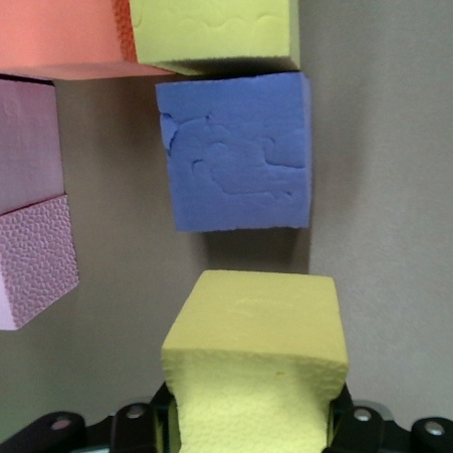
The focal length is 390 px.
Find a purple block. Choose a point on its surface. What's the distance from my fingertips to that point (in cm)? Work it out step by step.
Where the fingertips would meet: pixel (258, 392), depth ~ 16.4 cm
Purple block: pixel (236, 135), depth ~ 15.5 cm
Forward = object depth - fingertip depth = 15.5 - 16.4 = -0.9 cm
Right of the fingertips ~ -0.8 cm
Down from the fingertips ~ -10.6 cm
Total distance = sqrt(forward**2 + right**2 + down**2) = sqrt((-0.9)**2 + (-0.8)**2 + (-10.6)**2) = 10.7 cm
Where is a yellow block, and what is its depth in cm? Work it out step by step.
Location: (254, 354)
Edge pixels: (166, 376), (345, 376)
Size in the image = 345 - 166 = 179 px
True size ~ 5.8 cm
Depth = focal length * true size / size in the image = 390 * 5.8 / 179 = 12.6 cm
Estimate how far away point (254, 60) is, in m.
0.155
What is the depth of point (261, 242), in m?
0.230
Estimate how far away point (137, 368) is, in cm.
26.9
